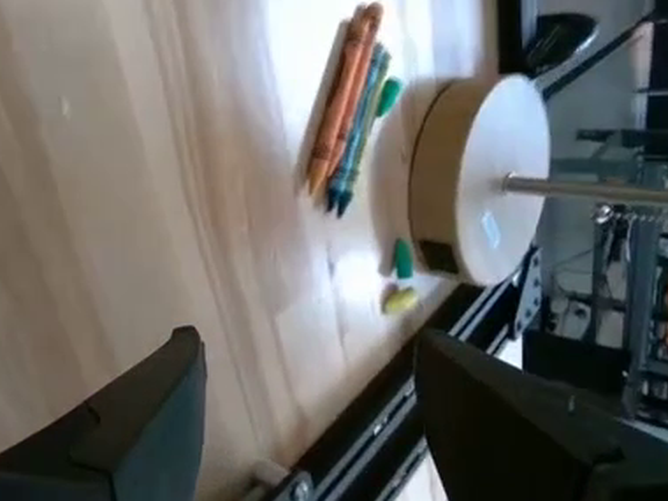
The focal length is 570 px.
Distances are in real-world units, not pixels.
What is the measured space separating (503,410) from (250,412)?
0.209 m

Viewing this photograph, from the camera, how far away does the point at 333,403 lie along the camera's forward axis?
1.064 feet

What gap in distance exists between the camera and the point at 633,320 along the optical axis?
3533mm

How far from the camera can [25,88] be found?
163 mm

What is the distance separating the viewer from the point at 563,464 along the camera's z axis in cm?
6.6

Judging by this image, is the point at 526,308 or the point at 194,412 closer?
the point at 194,412

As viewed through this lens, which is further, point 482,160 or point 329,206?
point 482,160

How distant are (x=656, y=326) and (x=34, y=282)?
13.199 ft

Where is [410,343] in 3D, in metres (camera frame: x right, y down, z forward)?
(0.049, 0.062, 0.385)

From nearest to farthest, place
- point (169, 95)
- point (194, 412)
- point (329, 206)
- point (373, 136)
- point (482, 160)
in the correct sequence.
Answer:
point (194, 412) → point (169, 95) → point (329, 206) → point (373, 136) → point (482, 160)

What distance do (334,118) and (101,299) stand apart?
0.476 ft

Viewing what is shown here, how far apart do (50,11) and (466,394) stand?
163 millimetres

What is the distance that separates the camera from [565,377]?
128.46 inches

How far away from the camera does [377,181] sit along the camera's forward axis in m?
0.328

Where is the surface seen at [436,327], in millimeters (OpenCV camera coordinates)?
(68, 53, 399)

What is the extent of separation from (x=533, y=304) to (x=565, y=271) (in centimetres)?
361.3

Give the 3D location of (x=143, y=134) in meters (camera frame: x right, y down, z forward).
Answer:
(-0.069, -0.042, 0.199)

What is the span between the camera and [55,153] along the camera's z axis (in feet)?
0.568

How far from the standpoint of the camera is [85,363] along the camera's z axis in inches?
7.57

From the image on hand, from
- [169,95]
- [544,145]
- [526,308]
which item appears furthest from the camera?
[526,308]

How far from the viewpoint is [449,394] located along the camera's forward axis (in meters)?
0.092

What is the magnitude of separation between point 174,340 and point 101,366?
12.3cm

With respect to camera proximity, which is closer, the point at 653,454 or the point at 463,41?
the point at 653,454
